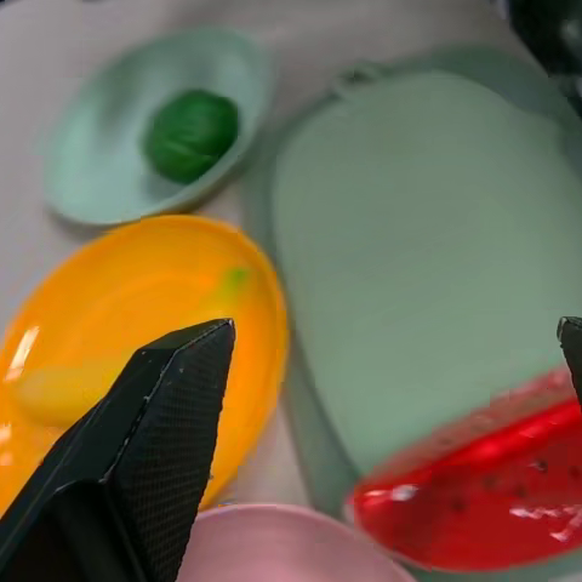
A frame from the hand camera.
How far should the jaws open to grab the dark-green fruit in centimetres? 7 cm
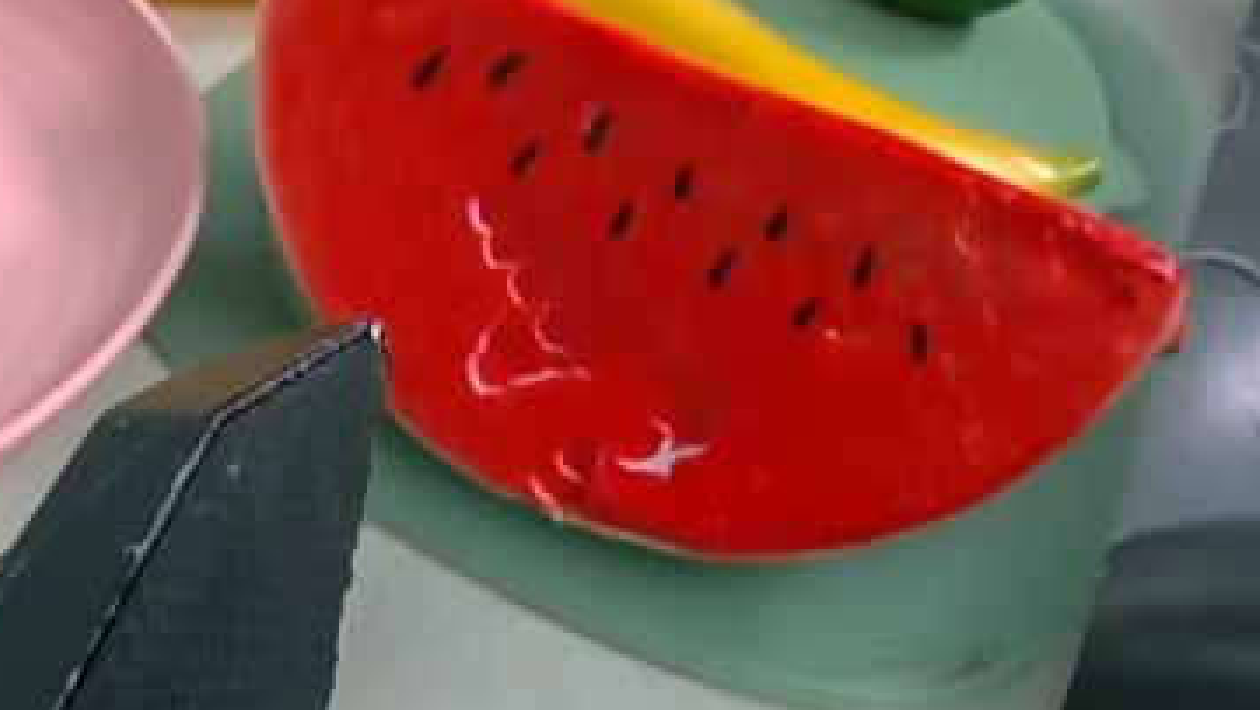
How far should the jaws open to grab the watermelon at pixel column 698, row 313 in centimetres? 7 cm
